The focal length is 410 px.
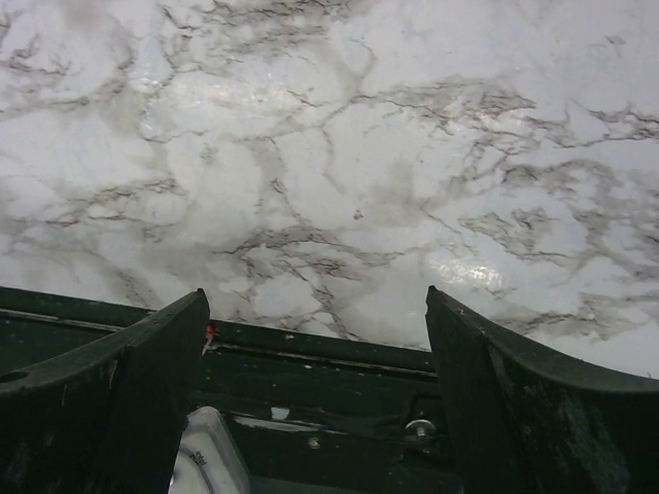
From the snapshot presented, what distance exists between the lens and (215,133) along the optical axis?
32.2cm

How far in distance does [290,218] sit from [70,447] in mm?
267

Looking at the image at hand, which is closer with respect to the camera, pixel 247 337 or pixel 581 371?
pixel 581 371

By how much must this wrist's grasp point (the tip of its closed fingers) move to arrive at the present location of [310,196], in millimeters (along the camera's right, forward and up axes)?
(-12, 177, 62)

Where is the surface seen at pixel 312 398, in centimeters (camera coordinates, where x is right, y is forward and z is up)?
(-1.8, 36.6, -13.6)

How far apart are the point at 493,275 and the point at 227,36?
28.1 cm

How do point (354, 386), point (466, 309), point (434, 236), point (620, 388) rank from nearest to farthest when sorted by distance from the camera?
1. point (620, 388)
2. point (466, 309)
3. point (434, 236)
4. point (354, 386)

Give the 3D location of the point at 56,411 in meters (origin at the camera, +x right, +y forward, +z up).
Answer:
(-0.047, 0.068, -0.028)

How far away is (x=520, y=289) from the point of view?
32.8cm

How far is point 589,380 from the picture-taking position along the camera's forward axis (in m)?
0.068

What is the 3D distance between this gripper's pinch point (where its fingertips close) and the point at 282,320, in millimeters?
210

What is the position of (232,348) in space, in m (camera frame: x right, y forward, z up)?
(-0.090, 0.365, -0.090)

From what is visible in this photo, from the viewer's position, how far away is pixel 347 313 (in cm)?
34.5

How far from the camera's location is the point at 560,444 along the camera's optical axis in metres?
0.063

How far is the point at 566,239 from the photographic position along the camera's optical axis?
31.6 cm

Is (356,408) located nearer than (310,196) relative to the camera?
No

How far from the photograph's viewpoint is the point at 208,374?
37.0 cm

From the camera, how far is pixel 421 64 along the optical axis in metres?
0.298

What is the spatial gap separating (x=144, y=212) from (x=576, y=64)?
13.99 inches

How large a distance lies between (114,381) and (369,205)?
0.845 ft

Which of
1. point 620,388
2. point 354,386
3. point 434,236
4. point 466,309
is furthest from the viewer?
point 354,386

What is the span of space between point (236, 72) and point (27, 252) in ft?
0.815

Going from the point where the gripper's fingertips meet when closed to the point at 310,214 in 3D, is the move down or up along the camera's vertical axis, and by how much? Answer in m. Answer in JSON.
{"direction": "up", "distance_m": 0.048}

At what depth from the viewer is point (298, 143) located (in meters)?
0.318

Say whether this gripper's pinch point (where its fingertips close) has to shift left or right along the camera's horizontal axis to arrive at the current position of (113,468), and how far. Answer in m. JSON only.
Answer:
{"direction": "left", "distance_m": 0.041}

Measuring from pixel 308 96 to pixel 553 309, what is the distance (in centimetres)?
26.1

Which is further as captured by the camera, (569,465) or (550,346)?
(550,346)
